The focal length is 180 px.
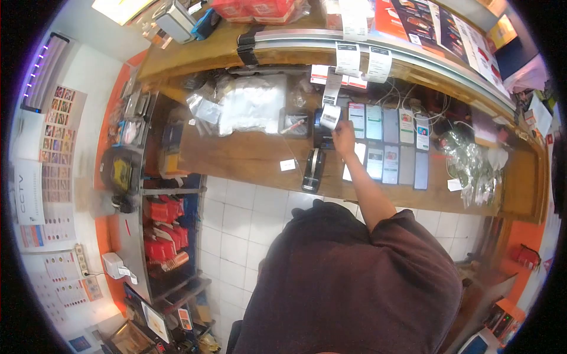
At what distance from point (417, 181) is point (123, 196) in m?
1.768

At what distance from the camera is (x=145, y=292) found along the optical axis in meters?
0.900

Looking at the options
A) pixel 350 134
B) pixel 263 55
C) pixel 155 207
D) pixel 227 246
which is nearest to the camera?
pixel 263 55

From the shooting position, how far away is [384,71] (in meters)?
0.342

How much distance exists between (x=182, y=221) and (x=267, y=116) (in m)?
1.487

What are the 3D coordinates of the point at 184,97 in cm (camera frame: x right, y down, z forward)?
(-54.3, -39.1, 78.0)

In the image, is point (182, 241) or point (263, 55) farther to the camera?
point (182, 241)

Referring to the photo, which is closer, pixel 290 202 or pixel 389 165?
pixel 389 165

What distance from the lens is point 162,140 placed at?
160.9 centimetres

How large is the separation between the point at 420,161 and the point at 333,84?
0.490 m

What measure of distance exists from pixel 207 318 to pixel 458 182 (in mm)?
2547

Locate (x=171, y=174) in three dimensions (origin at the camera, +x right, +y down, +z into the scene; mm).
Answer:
(-1208, 19, 1607)

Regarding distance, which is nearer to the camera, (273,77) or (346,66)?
(346,66)

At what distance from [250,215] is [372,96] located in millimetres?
1432

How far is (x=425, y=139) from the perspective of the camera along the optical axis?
2.081 feet

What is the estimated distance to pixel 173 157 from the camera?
160.7cm

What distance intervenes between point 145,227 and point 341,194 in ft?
5.974

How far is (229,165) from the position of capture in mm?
816

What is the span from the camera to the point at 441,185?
2.029ft

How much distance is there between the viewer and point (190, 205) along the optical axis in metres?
1.621

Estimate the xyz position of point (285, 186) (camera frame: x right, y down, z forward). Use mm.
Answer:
(-11, 59, 776)

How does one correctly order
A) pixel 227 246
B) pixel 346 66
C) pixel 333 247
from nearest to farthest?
1. pixel 333 247
2. pixel 346 66
3. pixel 227 246

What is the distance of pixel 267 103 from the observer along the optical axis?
776 millimetres
